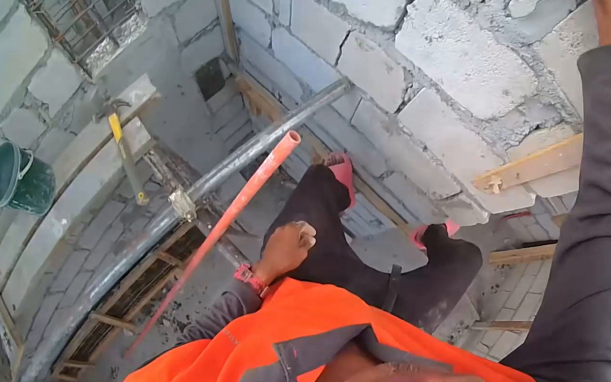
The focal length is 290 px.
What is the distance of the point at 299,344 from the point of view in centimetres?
19.7

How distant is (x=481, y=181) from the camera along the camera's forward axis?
62.5cm

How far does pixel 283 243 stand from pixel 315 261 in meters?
0.167

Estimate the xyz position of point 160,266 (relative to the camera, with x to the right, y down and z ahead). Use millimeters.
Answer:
(-1210, 608, 2147)

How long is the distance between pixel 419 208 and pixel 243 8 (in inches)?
40.87

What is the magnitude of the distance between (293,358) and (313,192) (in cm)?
62.0

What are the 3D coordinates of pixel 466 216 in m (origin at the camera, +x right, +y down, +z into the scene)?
(0.519, 0.084, 0.843)

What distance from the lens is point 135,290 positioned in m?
2.067

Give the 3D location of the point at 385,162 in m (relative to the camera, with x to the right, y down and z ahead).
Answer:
(0.279, -0.102, 0.991)

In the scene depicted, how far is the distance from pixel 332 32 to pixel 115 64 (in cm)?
75.5

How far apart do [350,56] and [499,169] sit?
47.3 centimetres

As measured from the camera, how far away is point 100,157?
2.234 feet

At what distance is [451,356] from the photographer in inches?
9.00

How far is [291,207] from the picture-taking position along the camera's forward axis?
2.545 feet

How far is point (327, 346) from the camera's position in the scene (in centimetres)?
21.4

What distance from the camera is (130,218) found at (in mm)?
1791

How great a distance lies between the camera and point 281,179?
253.2 cm
